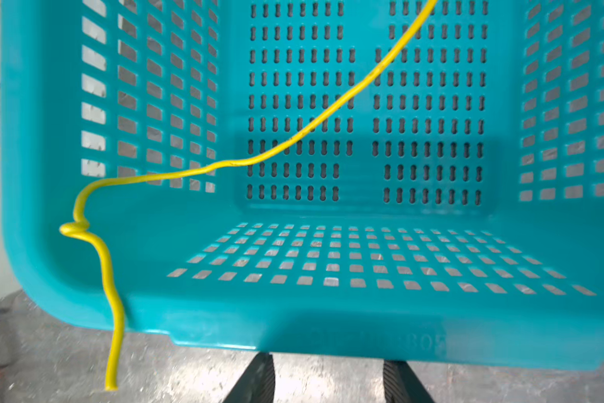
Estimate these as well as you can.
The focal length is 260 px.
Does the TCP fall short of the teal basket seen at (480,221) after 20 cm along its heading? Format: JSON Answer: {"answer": false}
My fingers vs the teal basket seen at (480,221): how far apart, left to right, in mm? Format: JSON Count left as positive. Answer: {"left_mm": -105}
